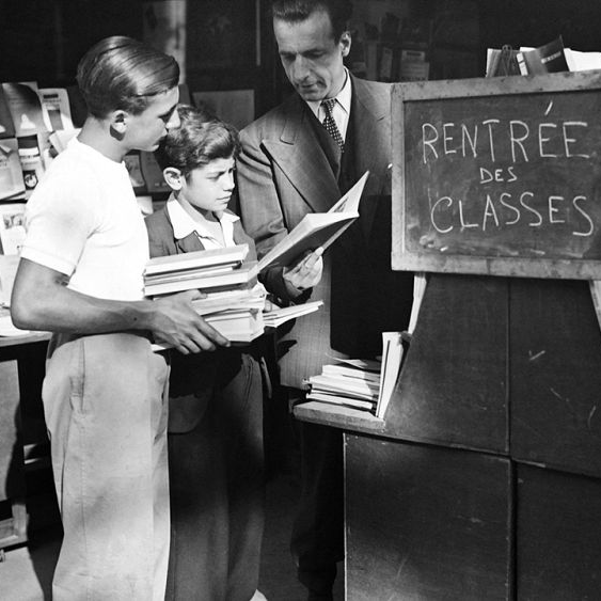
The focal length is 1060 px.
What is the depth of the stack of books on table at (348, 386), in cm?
304.3
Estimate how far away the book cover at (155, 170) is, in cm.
545.7
